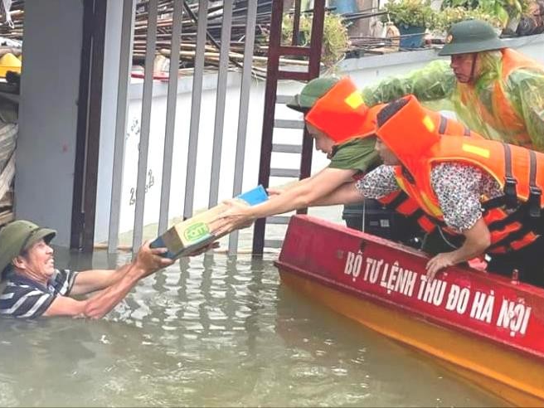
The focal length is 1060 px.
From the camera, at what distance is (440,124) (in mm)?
5539

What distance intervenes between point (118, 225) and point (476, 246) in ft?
11.9

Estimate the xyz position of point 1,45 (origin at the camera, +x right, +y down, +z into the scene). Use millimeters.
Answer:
(-2787, -1635, 10883)

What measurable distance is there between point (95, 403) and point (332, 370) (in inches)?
52.8

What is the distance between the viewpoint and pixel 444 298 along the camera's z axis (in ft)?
19.3

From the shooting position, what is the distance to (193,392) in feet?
17.0

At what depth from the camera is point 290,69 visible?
32.1 feet

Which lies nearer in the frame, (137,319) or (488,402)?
(488,402)

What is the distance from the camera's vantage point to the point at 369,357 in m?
5.91

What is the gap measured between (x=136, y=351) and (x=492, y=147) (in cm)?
219

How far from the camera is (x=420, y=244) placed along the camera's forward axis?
688cm

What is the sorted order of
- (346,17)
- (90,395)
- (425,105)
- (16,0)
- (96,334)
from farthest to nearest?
(346,17) → (16,0) → (425,105) → (96,334) → (90,395)

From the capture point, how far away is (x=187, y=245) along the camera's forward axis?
18.5 feet

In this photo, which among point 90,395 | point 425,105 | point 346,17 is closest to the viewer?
point 90,395

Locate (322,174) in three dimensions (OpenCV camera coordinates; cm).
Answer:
(29, -17, 618)

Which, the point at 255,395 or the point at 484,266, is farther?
the point at 484,266

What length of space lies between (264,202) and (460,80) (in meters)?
1.41

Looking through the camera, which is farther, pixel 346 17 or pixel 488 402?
pixel 346 17

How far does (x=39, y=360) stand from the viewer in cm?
552

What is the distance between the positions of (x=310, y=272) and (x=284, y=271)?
0.34 meters

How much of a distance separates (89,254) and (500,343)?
12.3ft

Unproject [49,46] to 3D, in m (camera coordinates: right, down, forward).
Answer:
(-1.69, -1.20, 8.05)

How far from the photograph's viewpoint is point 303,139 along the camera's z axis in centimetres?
824
